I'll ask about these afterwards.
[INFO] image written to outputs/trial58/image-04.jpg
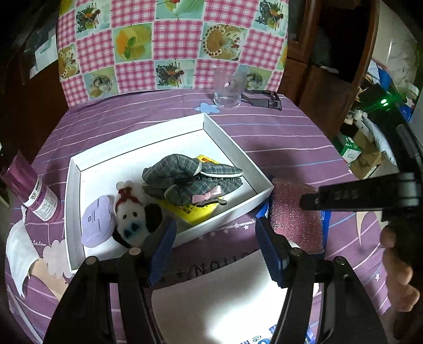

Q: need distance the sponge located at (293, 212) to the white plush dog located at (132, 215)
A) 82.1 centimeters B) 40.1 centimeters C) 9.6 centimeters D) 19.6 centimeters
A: D
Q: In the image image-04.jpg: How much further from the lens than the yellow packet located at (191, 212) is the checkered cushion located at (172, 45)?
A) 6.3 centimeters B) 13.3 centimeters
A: B
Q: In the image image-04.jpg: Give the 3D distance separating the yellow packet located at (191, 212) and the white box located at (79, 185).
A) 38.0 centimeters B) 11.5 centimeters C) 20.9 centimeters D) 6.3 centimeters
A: C
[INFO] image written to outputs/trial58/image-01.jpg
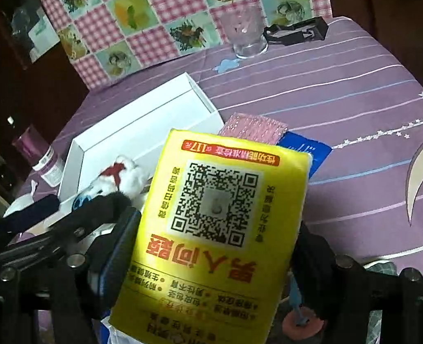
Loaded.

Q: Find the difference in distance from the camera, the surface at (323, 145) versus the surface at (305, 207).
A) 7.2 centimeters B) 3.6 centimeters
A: B
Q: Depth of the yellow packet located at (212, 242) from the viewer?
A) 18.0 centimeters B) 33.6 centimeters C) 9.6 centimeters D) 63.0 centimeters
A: C
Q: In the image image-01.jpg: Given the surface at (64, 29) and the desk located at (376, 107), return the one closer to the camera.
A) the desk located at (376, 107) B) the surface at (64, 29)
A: A
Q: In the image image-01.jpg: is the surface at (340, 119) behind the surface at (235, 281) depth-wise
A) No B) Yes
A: B
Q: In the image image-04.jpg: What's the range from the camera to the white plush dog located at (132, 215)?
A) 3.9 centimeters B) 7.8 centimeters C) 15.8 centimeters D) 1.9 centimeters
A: C
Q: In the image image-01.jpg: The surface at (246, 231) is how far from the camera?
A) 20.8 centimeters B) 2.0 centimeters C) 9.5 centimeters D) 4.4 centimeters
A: C
